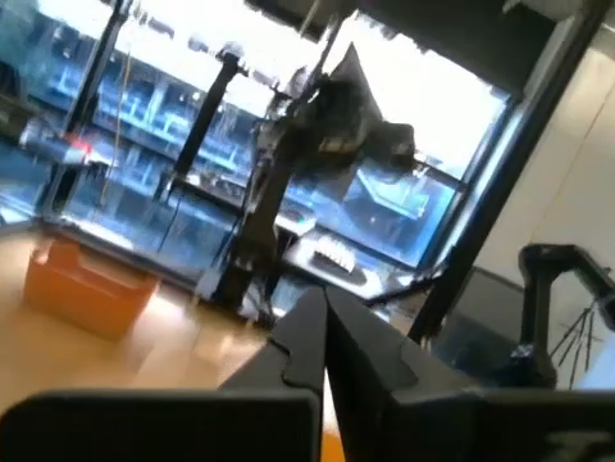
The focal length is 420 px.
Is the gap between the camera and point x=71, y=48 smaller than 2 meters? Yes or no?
No.
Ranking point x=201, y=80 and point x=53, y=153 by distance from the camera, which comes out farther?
point x=201, y=80
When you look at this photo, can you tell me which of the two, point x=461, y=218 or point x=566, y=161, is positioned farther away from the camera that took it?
point x=461, y=218
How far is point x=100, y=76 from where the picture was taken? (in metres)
3.25
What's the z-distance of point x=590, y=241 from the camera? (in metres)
3.17
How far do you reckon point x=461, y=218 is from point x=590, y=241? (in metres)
0.93
